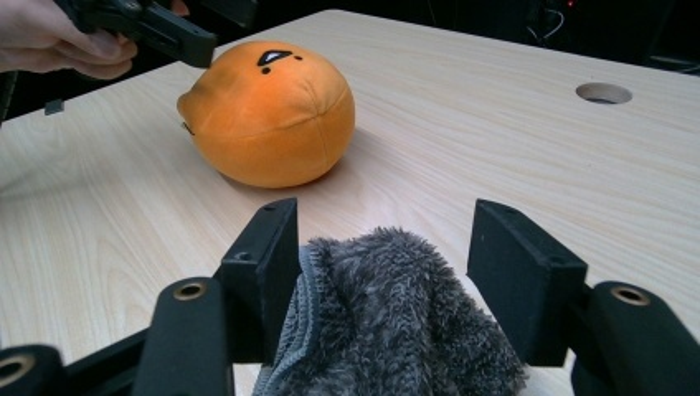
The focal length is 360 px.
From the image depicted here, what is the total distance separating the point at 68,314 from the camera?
0.743ft

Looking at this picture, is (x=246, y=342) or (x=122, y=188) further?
(x=122, y=188)

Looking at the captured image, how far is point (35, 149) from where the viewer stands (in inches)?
15.76

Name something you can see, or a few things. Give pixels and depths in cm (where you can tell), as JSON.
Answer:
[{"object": "cloth", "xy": [388, 329]}, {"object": "plush", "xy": [269, 113], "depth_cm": 23.7}]

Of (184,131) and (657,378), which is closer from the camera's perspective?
(657,378)

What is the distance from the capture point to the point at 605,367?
0.060 meters

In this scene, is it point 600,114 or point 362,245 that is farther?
point 600,114

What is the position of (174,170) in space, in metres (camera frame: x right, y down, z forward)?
(-0.164, -0.027, 0.335)

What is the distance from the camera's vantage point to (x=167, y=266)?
0.247 meters

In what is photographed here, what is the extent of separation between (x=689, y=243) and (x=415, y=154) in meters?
0.186

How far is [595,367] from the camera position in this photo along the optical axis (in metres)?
0.062

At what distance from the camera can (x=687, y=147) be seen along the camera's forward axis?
0.273 meters

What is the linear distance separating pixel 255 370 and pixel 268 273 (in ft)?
0.457

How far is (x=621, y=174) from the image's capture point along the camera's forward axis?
0.260 metres

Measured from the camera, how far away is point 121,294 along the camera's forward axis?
23.3 centimetres

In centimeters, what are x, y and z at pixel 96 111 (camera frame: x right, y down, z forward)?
(-32.7, -11.4, 46.1)

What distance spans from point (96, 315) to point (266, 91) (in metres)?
0.179

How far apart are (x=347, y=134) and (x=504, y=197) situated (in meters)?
0.124
